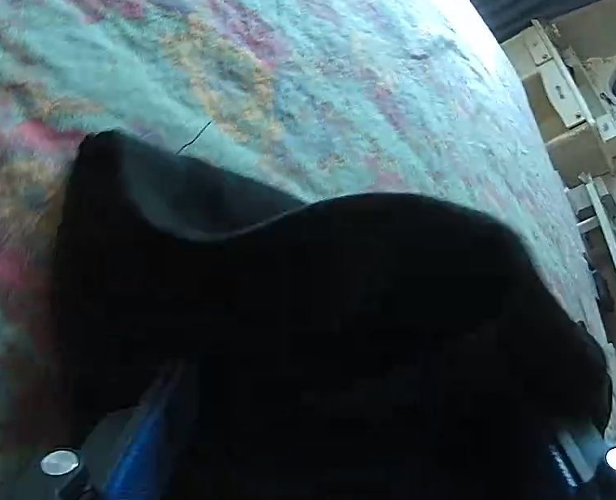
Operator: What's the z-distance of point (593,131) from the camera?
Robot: The camera's distance to point (593,131) comes out to 2214 mm.
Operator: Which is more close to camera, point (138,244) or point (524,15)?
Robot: Of point (138,244) and point (524,15), the camera is closer to point (138,244).
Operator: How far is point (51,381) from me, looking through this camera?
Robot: In camera coordinates, point (51,381) has a depth of 113 mm.
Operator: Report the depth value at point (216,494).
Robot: The depth of point (216,494) is 121 mm.
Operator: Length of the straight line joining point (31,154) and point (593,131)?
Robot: The segment joining point (31,154) and point (593,131) has a length of 2656 mm.
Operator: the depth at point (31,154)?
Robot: The scene depth at point (31,154) is 130 mm.
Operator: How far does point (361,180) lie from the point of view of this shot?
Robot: From where the picture was taken, point (361,180) is about 291 mm away.
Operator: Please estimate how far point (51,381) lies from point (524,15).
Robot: The straight-line distance between point (51,381) and point (524,15) is 3422 mm.
